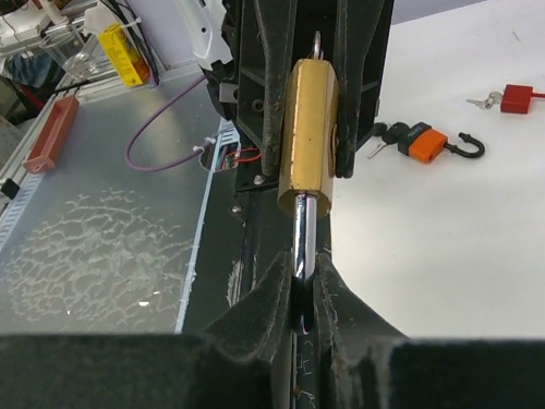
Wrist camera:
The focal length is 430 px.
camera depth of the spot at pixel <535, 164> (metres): 0.438
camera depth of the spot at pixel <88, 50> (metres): 1.047
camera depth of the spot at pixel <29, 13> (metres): 1.277
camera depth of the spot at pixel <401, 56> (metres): 0.649
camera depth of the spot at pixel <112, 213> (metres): 0.632
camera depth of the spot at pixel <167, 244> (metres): 0.548
